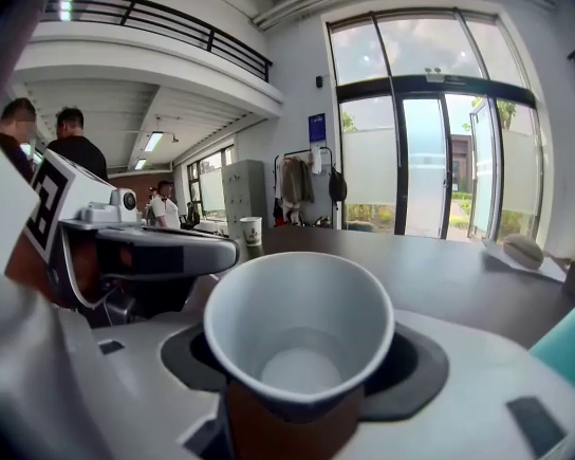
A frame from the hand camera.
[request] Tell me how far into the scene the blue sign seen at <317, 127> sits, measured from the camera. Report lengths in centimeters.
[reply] Around 226.8 cm.
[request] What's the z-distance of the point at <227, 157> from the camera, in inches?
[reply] I'd estimate 160.9 in.
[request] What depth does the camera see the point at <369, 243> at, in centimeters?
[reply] Somewhere near 46.6 cm.
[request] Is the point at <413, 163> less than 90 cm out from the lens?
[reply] No
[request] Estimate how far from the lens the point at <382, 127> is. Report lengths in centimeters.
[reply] Estimated at 197.6 cm.
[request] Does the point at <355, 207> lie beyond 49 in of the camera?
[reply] Yes
